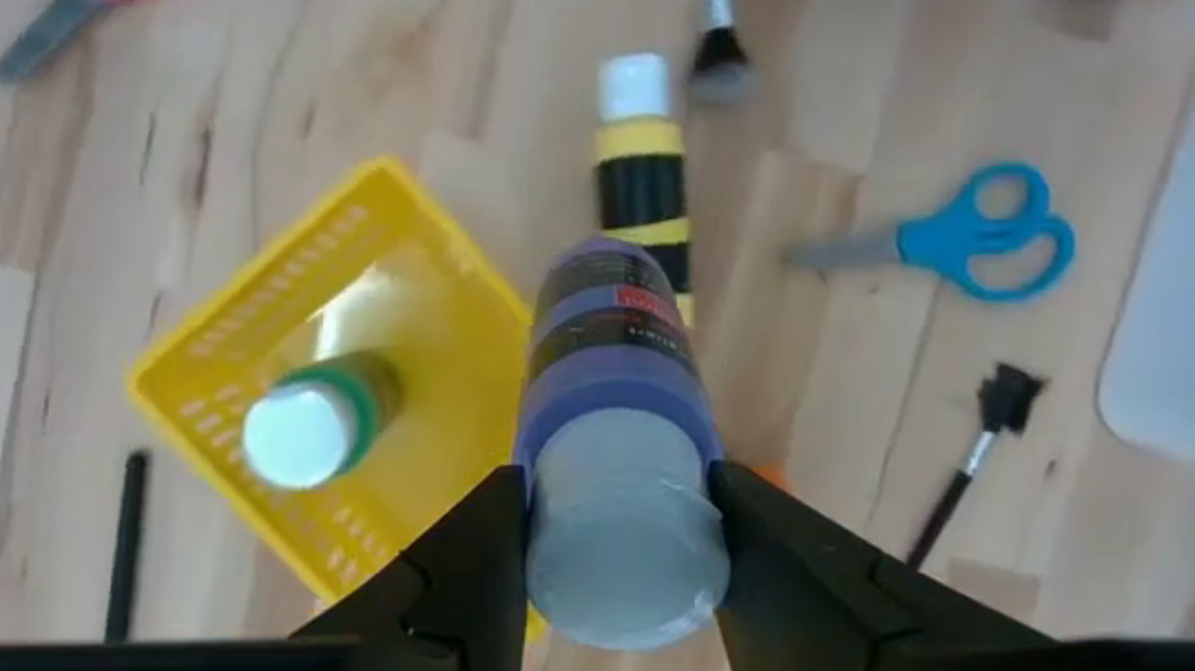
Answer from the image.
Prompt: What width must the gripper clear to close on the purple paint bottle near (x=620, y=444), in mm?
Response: About 30 millimetres across.

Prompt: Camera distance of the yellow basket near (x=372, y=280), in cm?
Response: 28.0 centimetres from the camera.

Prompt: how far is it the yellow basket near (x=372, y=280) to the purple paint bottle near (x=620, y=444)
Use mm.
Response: Around 206 millimetres, point to point.

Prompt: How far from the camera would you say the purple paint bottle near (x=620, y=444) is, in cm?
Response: It's 9.6 centimetres away.

